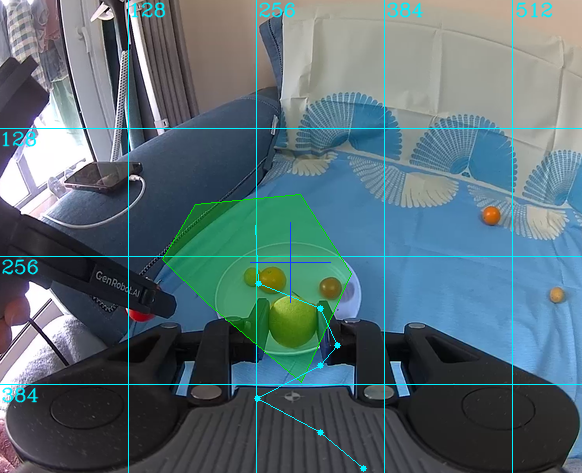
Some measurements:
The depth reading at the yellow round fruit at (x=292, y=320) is 12.4 cm.
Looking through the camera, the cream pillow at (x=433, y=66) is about 51.6 cm away.
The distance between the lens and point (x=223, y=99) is 100.4 cm.
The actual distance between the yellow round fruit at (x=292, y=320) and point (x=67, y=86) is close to 225.4 cm.
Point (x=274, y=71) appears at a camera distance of 71.4 cm.
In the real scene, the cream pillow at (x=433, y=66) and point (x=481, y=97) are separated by 12.9 cm, point to point.
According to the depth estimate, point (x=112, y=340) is 33.7 cm from the camera.
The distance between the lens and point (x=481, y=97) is 50.0 cm.
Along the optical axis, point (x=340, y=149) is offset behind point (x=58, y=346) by 41.5 cm.
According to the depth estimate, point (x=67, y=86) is 137.7 cm from the camera.
